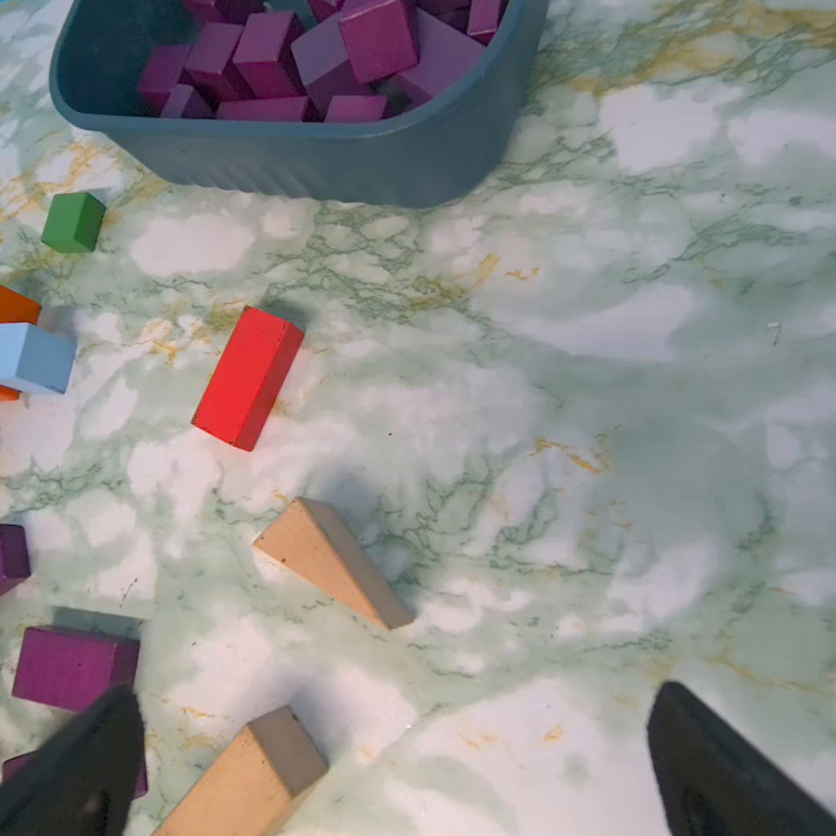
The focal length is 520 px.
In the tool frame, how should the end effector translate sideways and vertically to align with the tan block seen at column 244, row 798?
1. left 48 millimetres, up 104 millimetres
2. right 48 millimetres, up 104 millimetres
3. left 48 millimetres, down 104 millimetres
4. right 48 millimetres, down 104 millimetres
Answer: 3.
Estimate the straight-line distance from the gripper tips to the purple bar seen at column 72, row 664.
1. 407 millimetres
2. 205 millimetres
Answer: 2.
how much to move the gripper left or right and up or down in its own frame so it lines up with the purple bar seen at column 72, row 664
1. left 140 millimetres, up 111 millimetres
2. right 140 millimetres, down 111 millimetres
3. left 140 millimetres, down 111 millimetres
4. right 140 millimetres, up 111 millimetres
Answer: 3.
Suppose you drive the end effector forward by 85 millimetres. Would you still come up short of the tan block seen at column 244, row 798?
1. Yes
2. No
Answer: 2.
